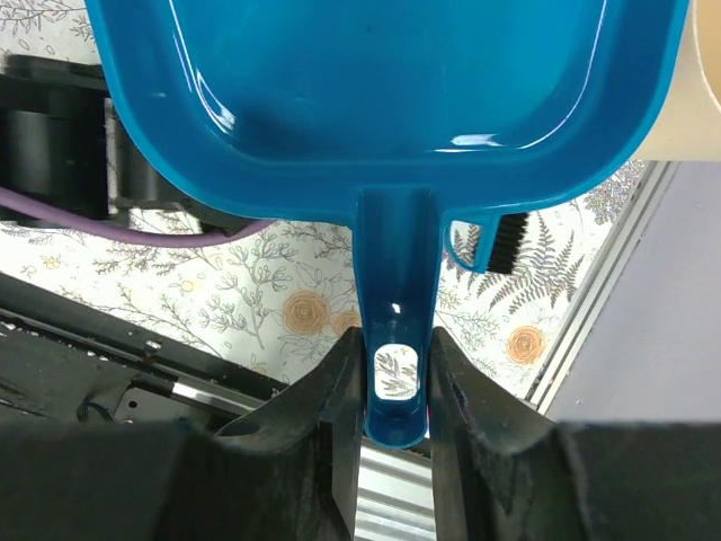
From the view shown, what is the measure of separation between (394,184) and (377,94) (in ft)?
0.08

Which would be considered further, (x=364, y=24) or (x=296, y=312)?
(x=296, y=312)

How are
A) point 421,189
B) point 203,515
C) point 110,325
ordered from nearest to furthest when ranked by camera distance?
point 203,515 → point 421,189 → point 110,325

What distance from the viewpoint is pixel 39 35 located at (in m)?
0.35

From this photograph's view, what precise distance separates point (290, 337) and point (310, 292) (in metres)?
0.04

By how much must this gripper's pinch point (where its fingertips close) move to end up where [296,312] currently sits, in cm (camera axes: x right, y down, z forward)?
(-6.5, 1.6, 27.4)

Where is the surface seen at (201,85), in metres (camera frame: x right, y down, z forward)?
(-0.037, -0.043, 0.117)

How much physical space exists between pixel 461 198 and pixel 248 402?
36.8 cm

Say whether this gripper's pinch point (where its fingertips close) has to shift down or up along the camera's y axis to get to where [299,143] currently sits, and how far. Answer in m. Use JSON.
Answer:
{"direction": "up", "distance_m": 0.051}

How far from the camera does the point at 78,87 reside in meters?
0.26

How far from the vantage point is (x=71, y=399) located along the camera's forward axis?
401 mm

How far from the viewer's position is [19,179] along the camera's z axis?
24.1 centimetres

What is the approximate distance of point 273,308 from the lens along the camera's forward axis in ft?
1.37

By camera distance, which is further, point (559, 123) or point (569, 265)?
point (569, 265)

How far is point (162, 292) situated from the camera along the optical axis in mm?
400

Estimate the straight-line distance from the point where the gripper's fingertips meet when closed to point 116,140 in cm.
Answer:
20.6

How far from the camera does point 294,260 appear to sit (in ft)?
1.36

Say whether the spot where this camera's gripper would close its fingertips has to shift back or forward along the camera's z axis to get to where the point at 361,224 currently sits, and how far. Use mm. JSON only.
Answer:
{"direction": "back", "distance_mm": 39}

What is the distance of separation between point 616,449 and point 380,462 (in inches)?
18.36

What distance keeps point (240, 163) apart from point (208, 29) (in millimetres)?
30

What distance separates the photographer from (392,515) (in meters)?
0.48

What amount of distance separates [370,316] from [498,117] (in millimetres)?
58

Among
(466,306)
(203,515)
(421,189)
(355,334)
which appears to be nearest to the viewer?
(203,515)

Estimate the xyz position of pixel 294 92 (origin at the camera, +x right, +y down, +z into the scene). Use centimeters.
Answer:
(-1.5, -4.2, 11.8)

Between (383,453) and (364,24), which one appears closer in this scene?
(364,24)

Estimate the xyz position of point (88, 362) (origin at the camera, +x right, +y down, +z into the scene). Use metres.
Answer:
(-0.214, 0.072, 0.399)

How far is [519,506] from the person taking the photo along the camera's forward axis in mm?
49
